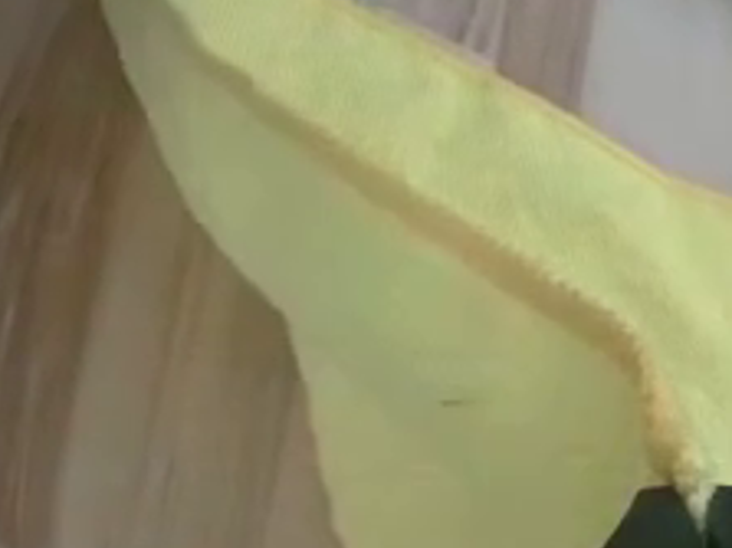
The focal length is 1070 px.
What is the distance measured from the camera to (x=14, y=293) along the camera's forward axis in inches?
10.59

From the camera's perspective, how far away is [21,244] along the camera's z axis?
0.274m

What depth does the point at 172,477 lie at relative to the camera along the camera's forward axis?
0.268 meters

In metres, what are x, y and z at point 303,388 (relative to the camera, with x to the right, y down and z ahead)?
(-0.015, 0.031, 0.290)

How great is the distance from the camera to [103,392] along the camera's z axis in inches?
10.54

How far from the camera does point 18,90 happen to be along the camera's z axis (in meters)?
0.287

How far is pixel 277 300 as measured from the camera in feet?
0.949

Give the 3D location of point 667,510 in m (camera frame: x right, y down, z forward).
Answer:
(0.027, 0.022, 0.093)

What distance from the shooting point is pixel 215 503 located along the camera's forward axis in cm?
26.9

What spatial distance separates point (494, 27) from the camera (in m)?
0.364

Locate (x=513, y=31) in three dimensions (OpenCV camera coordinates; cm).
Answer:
(5.2, -8.3, 36.7)

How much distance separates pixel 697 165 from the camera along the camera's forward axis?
38.6 centimetres

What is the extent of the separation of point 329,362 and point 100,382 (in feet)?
0.180
